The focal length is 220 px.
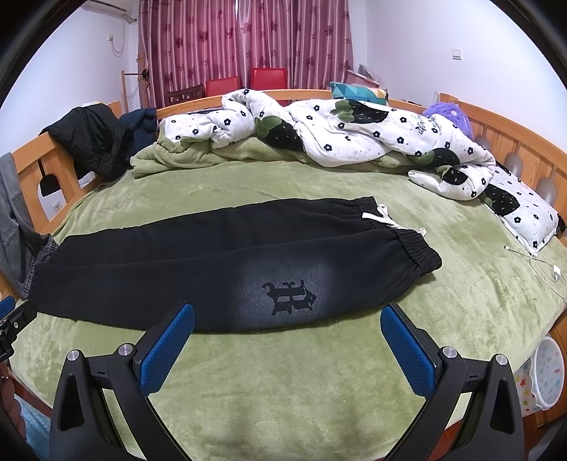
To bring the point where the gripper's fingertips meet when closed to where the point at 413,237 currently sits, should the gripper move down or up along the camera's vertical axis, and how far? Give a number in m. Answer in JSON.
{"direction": "up", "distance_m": 0.045}

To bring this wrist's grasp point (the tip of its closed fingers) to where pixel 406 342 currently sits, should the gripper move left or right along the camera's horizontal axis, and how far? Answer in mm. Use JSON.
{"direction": "right", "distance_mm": 51}

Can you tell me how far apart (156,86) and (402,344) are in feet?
9.177

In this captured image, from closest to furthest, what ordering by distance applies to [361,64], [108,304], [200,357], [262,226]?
[200,357], [108,304], [262,226], [361,64]

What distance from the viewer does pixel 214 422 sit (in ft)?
0.584

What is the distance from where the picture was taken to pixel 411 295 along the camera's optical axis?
310mm

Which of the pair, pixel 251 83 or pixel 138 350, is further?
pixel 251 83

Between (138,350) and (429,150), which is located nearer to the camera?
(138,350)

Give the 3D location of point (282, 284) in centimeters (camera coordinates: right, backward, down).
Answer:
(-0.8, -31.2, 6.3)

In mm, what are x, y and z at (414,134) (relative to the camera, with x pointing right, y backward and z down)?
(441, -602, -372)

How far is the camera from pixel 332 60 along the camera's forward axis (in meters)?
1.767

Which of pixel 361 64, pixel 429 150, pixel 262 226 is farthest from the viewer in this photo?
pixel 361 64

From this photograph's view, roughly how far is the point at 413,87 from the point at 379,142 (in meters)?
1.245

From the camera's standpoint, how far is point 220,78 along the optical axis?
5.718 feet

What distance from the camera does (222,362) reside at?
0.788 ft

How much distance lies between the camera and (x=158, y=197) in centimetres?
59.7

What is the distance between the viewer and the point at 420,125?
0.592 metres

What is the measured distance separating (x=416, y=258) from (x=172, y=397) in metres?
0.415

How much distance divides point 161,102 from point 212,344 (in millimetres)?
2606

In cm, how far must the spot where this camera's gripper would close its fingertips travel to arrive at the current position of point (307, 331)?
17.5

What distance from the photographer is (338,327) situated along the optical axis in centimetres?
28.2

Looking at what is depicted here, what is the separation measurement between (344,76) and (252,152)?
2073 millimetres

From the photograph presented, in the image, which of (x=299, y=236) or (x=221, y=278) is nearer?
(x=221, y=278)

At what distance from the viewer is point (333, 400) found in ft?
0.669

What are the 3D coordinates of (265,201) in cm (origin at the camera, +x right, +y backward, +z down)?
(-5.6, -54.2, -10.1)

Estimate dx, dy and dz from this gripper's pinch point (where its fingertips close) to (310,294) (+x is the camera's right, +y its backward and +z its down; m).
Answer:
(0.032, -0.173, 0.038)

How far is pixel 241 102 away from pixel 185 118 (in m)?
0.374
